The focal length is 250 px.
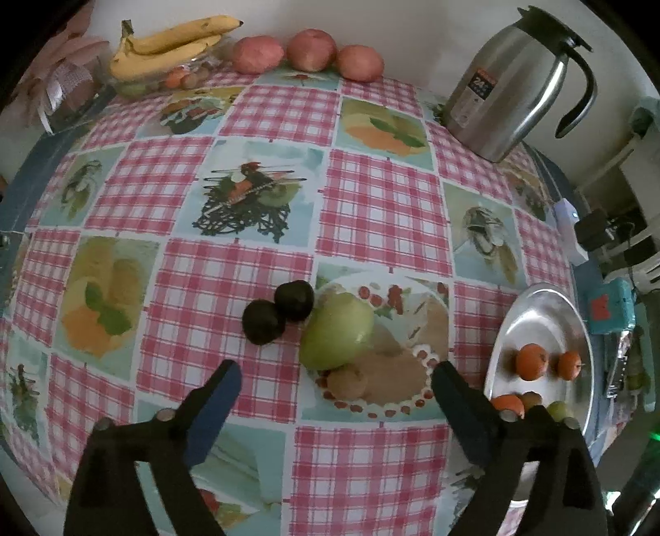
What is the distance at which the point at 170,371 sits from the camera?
145 millimetres

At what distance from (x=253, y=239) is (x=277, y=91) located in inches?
8.91

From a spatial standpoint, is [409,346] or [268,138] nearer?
[409,346]

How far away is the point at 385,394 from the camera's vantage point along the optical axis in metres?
0.169

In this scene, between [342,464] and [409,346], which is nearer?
[342,464]

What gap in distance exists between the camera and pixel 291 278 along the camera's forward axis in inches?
7.18

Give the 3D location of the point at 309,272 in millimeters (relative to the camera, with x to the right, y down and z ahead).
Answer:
(-19, -13, 185)

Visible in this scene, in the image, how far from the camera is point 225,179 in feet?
0.645

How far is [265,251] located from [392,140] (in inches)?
7.67

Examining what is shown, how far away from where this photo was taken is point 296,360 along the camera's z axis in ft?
0.545

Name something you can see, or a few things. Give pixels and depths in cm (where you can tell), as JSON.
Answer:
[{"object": "small brown fruit", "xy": [349, 381], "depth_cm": 14.8}, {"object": "green fruit", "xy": [335, 333], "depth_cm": 14.3}, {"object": "steel jug", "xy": [516, 78]}]

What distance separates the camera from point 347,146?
233 millimetres

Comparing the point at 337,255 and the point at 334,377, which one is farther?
the point at 337,255

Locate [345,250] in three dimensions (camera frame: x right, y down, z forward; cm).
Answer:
(0.9, -3.1, 19.6)

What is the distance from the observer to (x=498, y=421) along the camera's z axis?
0.207ft

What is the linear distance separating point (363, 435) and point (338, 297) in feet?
0.328

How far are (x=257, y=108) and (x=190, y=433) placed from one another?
31.1 centimetres

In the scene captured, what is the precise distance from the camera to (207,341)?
0.157m
